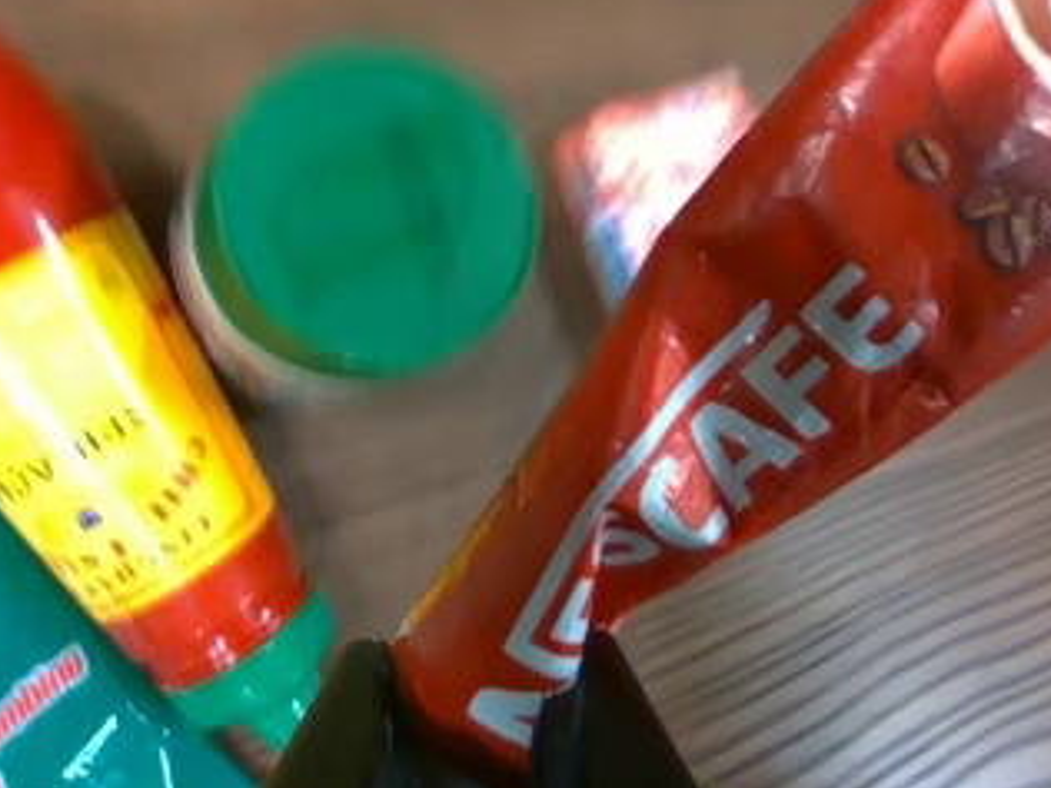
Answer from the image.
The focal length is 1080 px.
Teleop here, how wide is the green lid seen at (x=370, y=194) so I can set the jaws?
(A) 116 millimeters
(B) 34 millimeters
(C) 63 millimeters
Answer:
C
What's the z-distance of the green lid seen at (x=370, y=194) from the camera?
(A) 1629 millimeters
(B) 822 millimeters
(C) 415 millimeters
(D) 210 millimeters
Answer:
D
